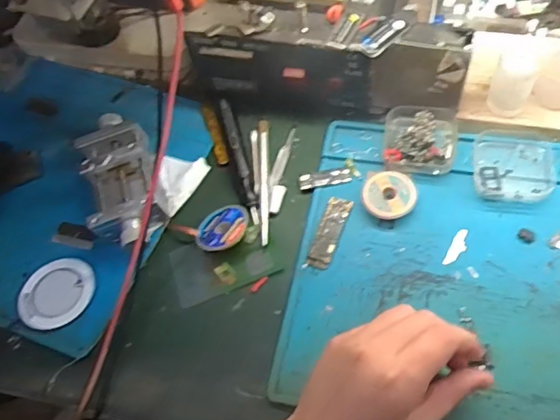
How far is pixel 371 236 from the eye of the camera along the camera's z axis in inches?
16.12

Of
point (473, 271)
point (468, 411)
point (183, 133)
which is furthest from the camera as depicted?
point (183, 133)

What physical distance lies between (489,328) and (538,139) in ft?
0.582

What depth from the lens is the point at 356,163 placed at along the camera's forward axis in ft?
1.460

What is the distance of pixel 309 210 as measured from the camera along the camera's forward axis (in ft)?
1.424

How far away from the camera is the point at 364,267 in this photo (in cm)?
40.0

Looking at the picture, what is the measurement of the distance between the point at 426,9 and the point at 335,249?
28.8cm

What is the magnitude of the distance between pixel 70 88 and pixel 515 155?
0.446m

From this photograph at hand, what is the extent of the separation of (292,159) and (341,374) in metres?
0.213

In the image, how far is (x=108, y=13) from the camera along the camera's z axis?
1.696ft

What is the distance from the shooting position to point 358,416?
0.960 feet

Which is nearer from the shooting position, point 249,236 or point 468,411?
point 468,411

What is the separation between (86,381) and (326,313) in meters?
0.181

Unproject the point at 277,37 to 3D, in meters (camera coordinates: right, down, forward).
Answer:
(-0.001, -0.143, 0.420)

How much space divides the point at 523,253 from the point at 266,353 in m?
0.212

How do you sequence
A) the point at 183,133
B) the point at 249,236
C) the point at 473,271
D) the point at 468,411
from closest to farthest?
the point at 468,411 → the point at 473,271 → the point at 249,236 → the point at 183,133

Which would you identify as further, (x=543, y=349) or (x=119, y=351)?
(x=119, y=351)

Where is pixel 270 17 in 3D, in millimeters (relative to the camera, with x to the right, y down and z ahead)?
(-7, -162, 427)

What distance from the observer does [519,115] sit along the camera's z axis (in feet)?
1.463

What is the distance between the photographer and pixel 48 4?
440mm

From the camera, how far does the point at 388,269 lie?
396mm

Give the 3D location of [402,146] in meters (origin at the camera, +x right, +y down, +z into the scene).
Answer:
(0.106, -0.055, 0.430)

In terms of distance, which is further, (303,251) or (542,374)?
(303,251)
